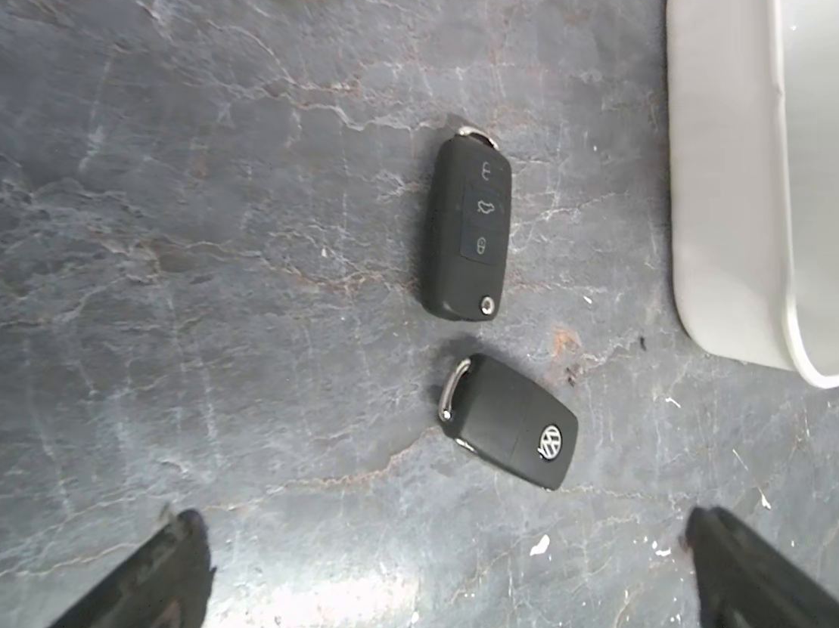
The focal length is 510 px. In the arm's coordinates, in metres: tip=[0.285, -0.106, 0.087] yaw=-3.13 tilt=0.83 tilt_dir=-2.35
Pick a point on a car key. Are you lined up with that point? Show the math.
Car key: at (501, 416)
Going straight down, the gripper lands at: (290, 434)
Offset right in the image ≈ 0.074 m
Offset up in the image ≈ -0.002 m
Image right, in the arm's axes = (cos(yaw), sin(yaw)) = (cos(-3.13), sin(-3.13)) = (-1.000, -0.012)
Image up, in the arm's axes = (-sin(yaw), cos(yaw)) = (0.012, -1.000)
Move = offset right * image right + offset up * image up = 0.074 * (-1.000, -0.012) + (-0.002) * (0.012, -1.000) = (-0.074, 0.001) m
Target = tip + move = (0.285, -0.106) + (-0.074, 0.001) = (0.211, -0.105) m
Distance to move = sqrt((-0.074)^2 + 0.001^2) = 0.074 m
Lined up (within 0.02 m)? 0.074 >= 0.02, so no
